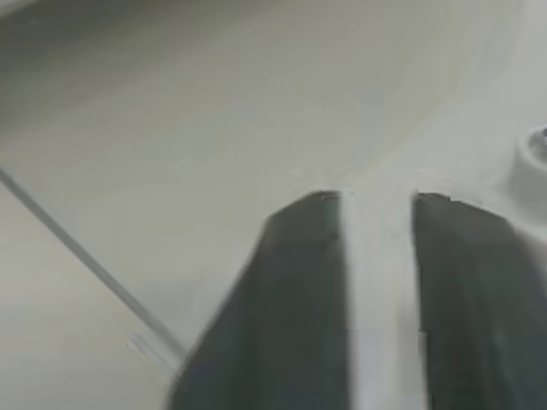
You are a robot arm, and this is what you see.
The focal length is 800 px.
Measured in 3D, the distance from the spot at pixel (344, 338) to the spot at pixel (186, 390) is 14 millimeters.
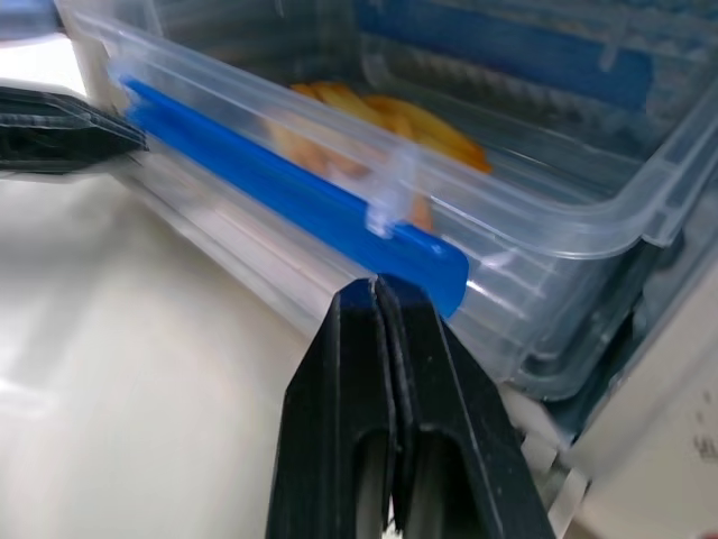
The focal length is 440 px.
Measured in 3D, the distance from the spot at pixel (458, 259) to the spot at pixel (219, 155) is 104 millimeters.
